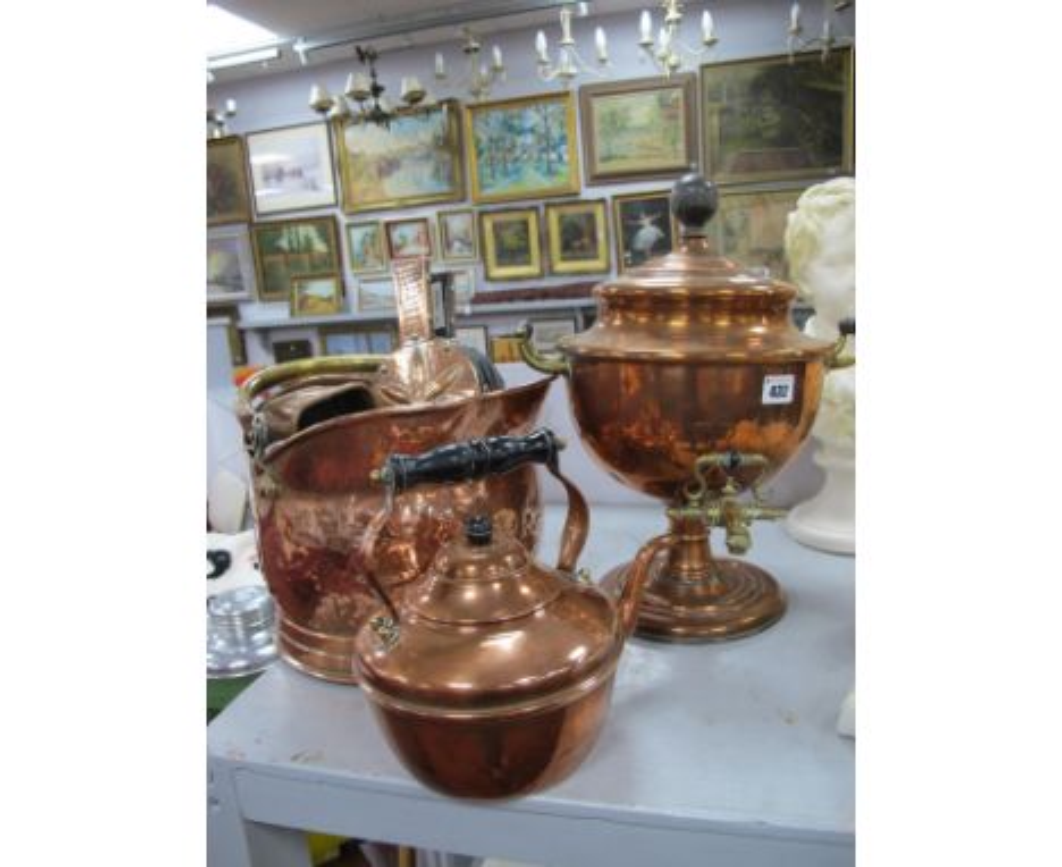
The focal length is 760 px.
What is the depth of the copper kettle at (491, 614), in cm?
56.6
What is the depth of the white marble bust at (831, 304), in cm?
103.0
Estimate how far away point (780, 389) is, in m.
0.75
